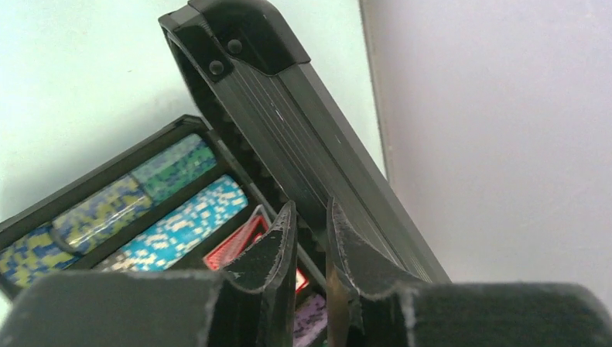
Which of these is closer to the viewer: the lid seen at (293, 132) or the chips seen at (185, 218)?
The lid.
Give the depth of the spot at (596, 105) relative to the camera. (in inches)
11.3 in.
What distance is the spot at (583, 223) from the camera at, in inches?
12.0 in.
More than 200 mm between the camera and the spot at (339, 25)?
Yes.
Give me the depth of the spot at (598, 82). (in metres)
0.284 m.
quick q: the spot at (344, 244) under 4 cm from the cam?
No.
